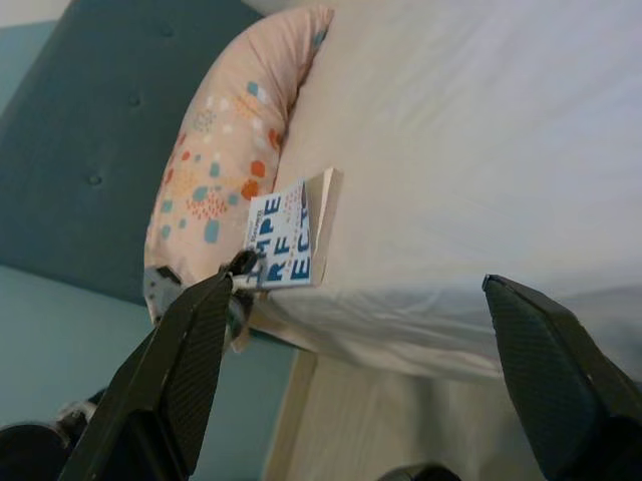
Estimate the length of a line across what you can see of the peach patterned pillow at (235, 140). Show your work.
Real span ≈ 19.0 cm
Edges: (182, 121), (279, 156)
Span in the image = √((279 - 182)² + (156 - 121)²) = 103 px
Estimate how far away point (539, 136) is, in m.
0.218
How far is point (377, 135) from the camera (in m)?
0.394
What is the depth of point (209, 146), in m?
0.670
